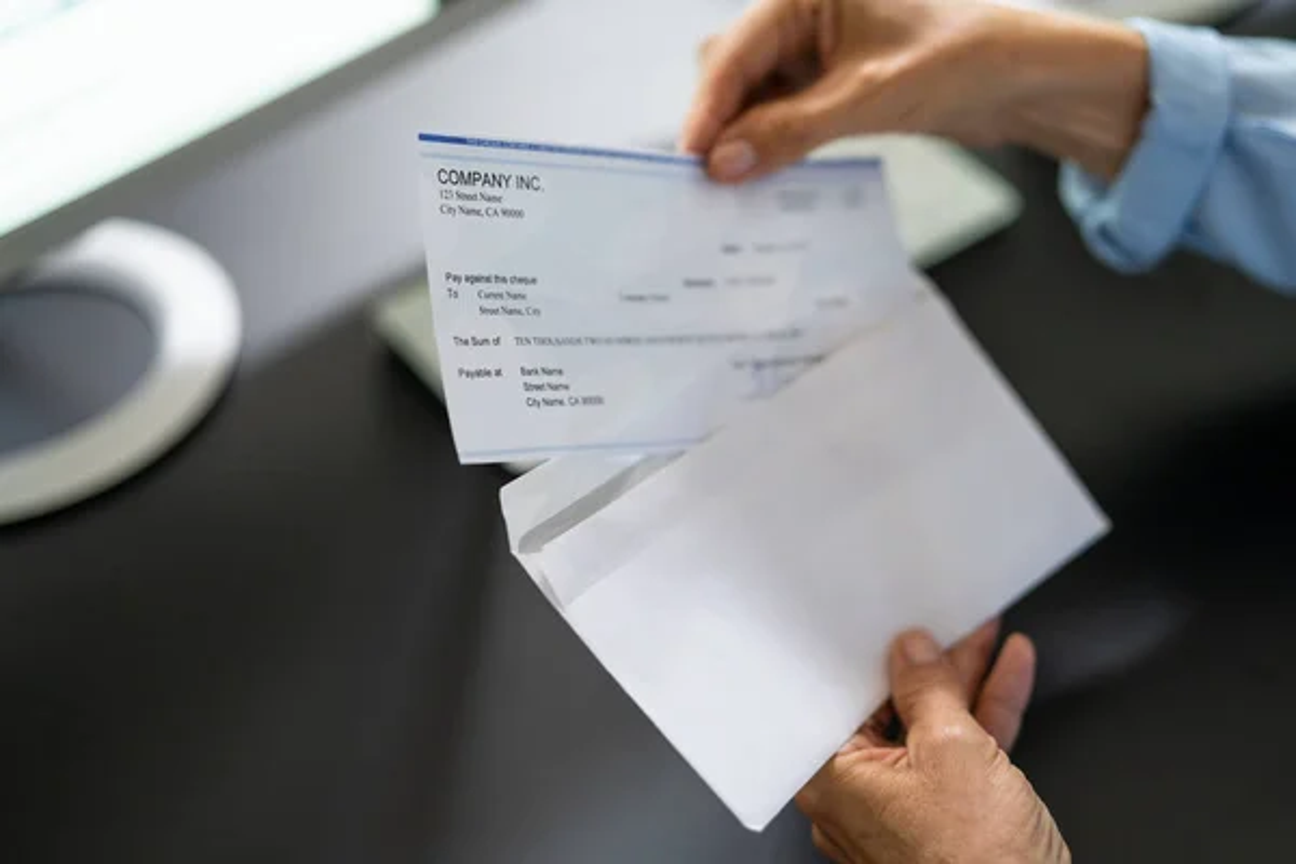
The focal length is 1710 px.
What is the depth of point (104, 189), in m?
0.617
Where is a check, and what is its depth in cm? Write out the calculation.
Location: (636, 290)
Opposite edges: (433, 307), (903, 260)
Apparent span = √((903 − 433)² + (307 − 260)²) = 472 px
Physical span ≈ 15.7 cm
Distance from the camera = focal length × physical span ÷ apparent span = 1710 × 15.7 ÷ 472 = 56.9 cm
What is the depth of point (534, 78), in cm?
84.0
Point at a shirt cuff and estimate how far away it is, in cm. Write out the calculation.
Location: (1158, 152)
Opposite edges: (1111, 264), (1210, 31)
Apparent span = √((1210 − 1111)² + (264 − 31)²) = 253 px
Physical span ≈ 9.9 cm
Distance from the camera = focal length × physical span ÷ apparent span = 1710 × 9.9 ÷ 253 = 66.9 cm
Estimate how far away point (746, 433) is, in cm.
59.0
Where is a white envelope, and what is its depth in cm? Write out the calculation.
Location: (804, 547)
Opposite edges: (597, 655), (1037, 426)
Apparent span = √((1037 − 597)² + (655 − 426)²) = 496 px
Physical span ≈ 17.0 cm
Distance from the camera = focal length × physical span ÷ apparent span = 1710 × 17.0 ÷ 496 = 58.6 cm
